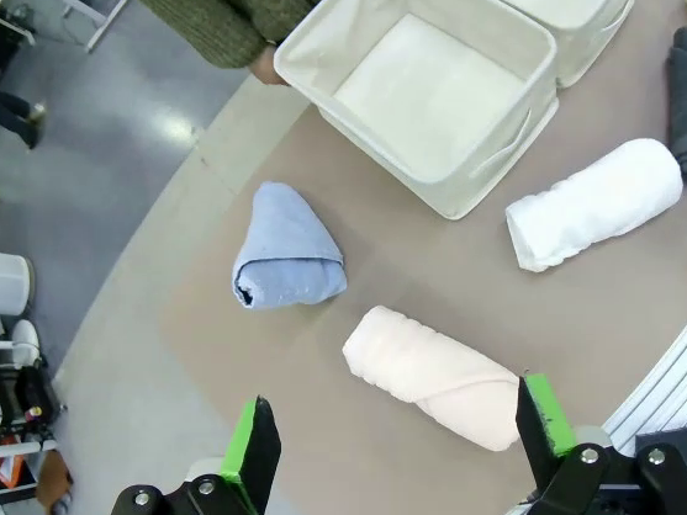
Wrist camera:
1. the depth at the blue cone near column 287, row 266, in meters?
about 0.492 m
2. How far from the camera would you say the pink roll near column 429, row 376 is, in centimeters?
about 46.0 cm
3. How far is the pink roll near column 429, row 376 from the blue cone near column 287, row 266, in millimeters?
about 195 mm
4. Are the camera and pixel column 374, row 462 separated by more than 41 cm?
yes
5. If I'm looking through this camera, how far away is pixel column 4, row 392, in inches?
about 73.8 in
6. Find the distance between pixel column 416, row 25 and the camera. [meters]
about 0.593 m
